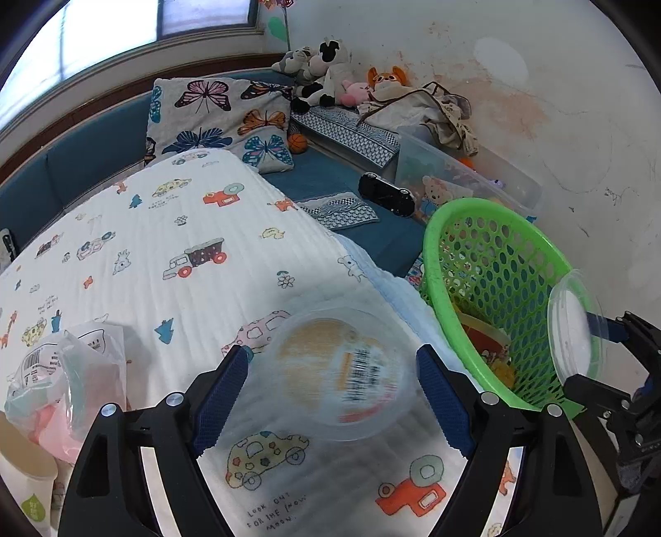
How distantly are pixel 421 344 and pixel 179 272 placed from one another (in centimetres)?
18.0

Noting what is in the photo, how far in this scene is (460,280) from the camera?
14.40 inches

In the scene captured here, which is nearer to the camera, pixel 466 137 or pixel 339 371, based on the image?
pixel 339 371

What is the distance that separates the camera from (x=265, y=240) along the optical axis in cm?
19.8

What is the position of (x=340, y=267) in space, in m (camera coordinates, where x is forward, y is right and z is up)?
(0.188, 0.008, 0.011)

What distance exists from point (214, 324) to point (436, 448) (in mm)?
154

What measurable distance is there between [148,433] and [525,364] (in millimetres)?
429

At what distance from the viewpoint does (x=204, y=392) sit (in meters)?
0.075

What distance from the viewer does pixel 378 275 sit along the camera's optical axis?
192 mm

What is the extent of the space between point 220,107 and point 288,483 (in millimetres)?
1030

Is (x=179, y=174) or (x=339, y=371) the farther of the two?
(x=179, y=174)

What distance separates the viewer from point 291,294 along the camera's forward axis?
0.169 metres

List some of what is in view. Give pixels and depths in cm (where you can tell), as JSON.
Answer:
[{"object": "small orange ball", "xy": [298, 142], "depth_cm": 93.4}, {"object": "tablecloth", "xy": [165, 247], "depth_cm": 18.3}, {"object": "printed label", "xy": [337, 371], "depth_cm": 11.7}, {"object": "clear storage bin", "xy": [462, 177]}, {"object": "blue bench", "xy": [74, 165]}]

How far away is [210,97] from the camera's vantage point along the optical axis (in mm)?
671

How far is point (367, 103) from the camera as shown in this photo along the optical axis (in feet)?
2.499

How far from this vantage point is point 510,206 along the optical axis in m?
0.458

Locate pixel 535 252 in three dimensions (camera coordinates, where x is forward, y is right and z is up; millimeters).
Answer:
(271, 291, 41)

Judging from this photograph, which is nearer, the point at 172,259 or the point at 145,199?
the point at 172,259
